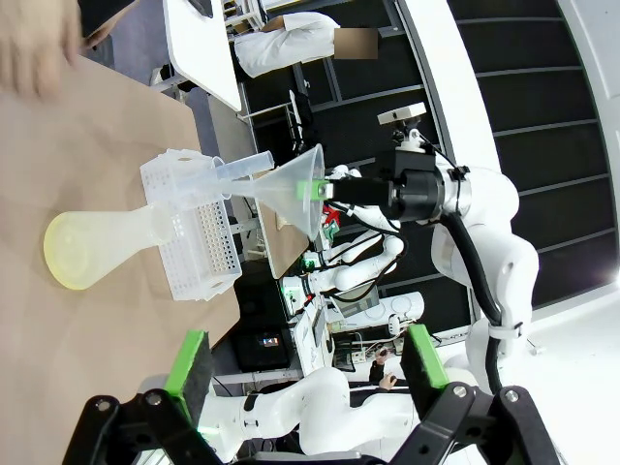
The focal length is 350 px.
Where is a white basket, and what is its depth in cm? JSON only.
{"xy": [205, 222], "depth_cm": 85.1}
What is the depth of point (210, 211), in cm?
85.7
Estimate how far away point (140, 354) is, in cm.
49.7
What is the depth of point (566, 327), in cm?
354.3
